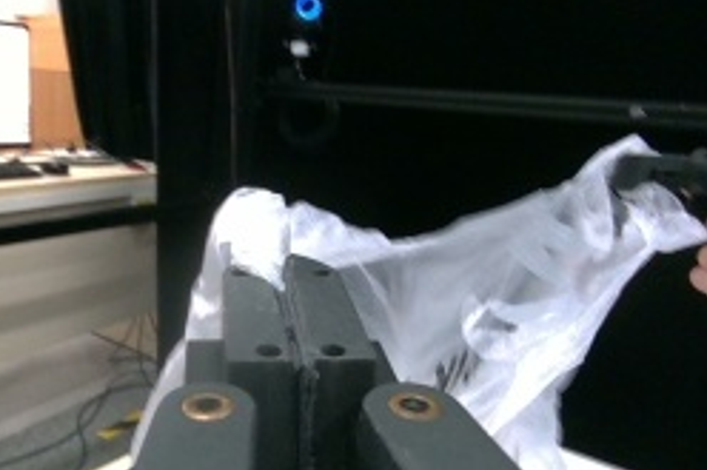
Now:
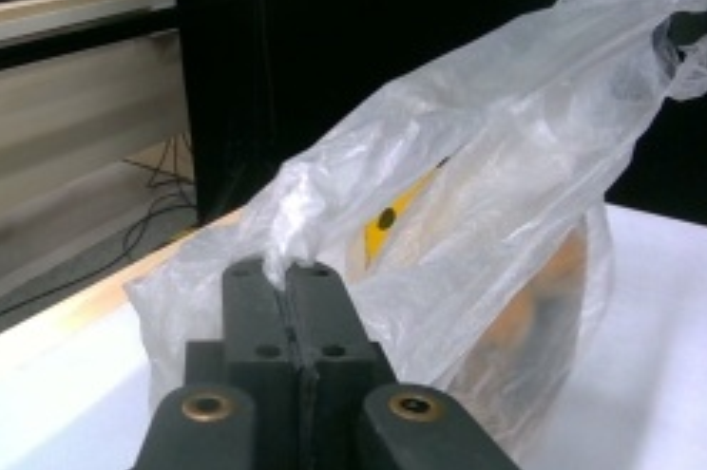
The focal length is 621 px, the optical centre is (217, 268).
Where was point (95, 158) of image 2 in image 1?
[60, 331]
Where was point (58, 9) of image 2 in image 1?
[44, 192]
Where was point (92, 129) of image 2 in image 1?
[61, 303]
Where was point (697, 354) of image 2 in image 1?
out of view
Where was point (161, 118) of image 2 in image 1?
[130, 296]
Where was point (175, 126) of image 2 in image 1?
[143, 306]
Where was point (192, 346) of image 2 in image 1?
on the gripper
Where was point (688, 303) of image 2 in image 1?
out of view
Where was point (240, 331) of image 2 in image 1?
on the gripper
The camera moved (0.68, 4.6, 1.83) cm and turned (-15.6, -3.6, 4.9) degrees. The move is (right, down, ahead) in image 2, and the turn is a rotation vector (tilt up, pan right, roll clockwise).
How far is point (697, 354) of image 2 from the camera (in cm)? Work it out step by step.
Match in image 1: out of view, so can't triangulate
Estimated depth ~ 43.3 cm
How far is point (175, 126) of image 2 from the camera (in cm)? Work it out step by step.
Match in image 1: (143, 306)
Lens distortion: small
Without the rotation = (143, 306) rotated by (15.6, 3.6, -4.9) degrees = (178, 140)
Shift in y = 140 - 126 = 14 px
Pixels from centre = 140 - 268 = -128 px
Depth = (focal length * move down - pixels from centre * move ahead) / shift = (621 * 4.6 - (-128) * 1.83) / 14 = (2856.6 - (-234.24)) / 14 = 3090.84 / 14 = 220.8 cm
